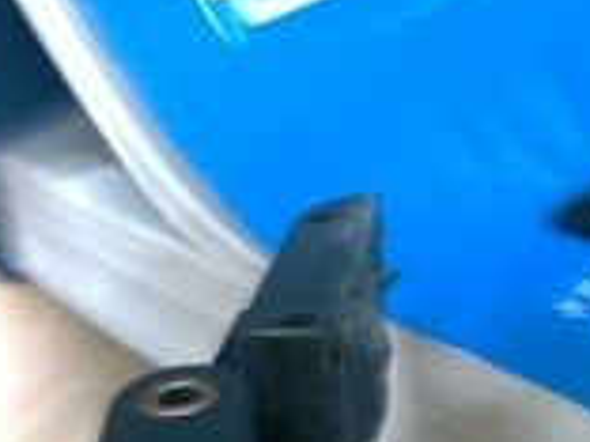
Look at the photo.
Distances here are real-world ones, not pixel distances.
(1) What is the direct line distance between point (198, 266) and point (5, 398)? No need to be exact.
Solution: 0.08 m.
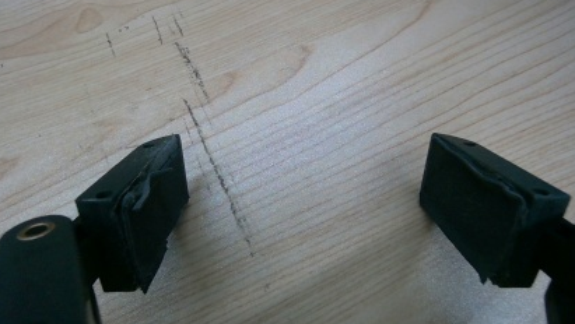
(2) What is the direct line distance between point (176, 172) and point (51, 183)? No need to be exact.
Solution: 0.06 m.
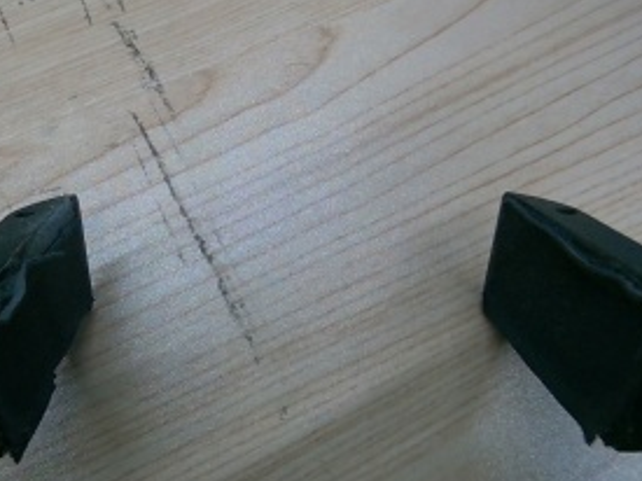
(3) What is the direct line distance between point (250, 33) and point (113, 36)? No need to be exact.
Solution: 0.04 m.
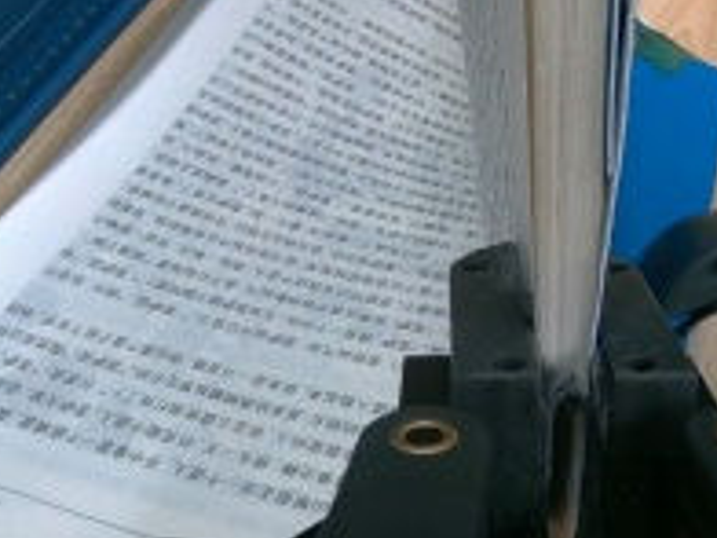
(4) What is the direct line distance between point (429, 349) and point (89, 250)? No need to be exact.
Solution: 0.10 m.
